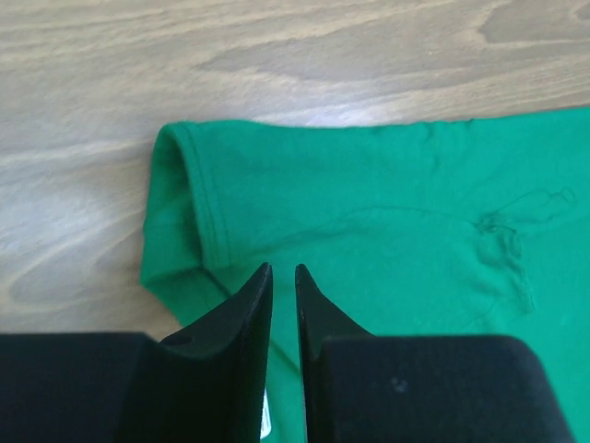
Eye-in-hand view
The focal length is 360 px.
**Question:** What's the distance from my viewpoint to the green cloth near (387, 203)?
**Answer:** roughly 21.3 cm

